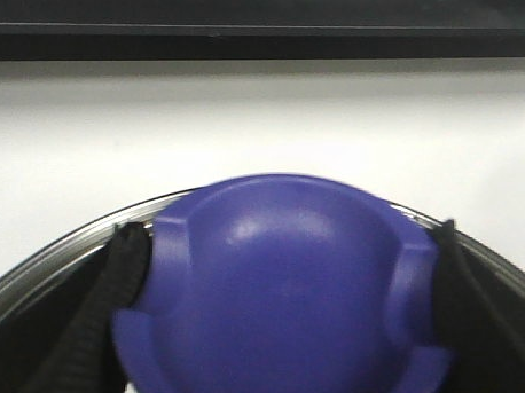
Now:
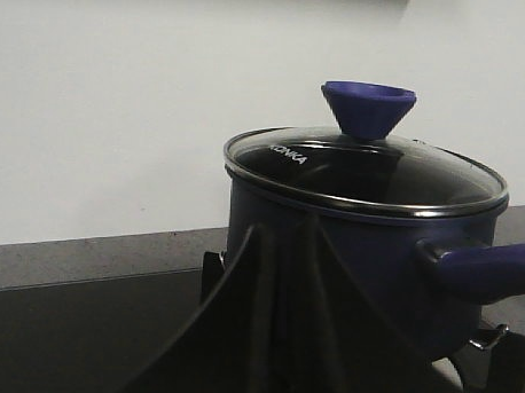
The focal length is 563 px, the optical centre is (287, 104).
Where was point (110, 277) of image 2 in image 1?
out of view
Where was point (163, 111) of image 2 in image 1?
hidden
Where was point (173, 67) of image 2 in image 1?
hidden
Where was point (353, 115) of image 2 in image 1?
out of view
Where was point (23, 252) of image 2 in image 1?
out of view
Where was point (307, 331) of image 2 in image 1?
on the gripper
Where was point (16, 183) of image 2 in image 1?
hidden
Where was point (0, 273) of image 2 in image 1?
out of view
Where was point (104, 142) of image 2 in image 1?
hidden
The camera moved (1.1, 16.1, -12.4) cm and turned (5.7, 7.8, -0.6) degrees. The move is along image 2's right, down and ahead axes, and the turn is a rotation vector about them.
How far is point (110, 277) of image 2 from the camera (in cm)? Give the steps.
In image 1: out of view, so can't triangulate
Depth: about 48.1 cm
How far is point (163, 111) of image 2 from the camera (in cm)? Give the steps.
In image 1: hidden, so can't triangulate
Depth: about 55.9 cm
